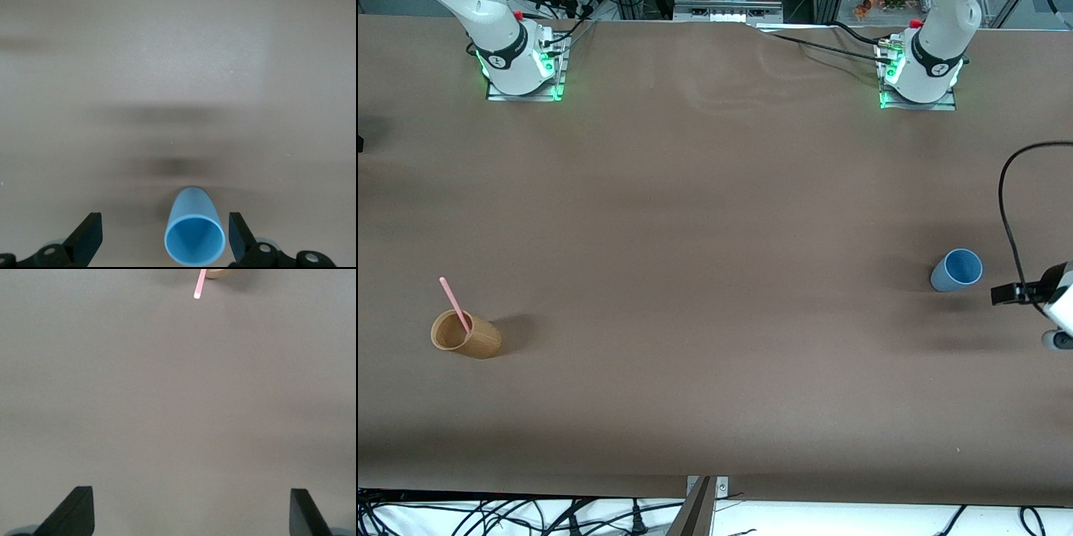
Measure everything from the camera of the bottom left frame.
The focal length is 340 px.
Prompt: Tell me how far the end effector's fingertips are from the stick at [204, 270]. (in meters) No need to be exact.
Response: I estimate 0.36 meters.

